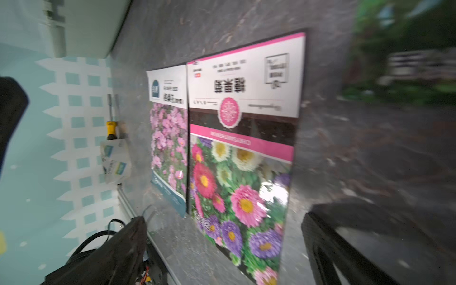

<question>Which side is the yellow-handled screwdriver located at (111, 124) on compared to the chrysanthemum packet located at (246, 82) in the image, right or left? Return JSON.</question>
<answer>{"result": "left"}</answer>
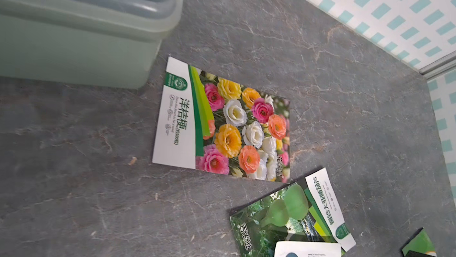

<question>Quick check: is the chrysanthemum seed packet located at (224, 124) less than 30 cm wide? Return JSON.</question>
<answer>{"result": true}</answer>
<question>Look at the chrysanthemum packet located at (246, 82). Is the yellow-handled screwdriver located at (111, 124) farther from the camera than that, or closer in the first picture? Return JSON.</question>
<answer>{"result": "farther"}</answer>
